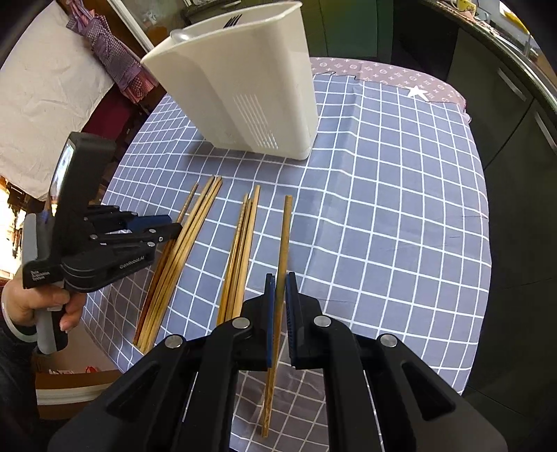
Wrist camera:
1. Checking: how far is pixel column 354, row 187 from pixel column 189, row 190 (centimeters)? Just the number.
19.5
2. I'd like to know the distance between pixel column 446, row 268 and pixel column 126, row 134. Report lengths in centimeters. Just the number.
160.5
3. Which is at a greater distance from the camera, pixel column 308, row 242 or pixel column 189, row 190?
pixel column 189, row 190
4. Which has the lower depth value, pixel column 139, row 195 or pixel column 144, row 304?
pixel column 144, row 304
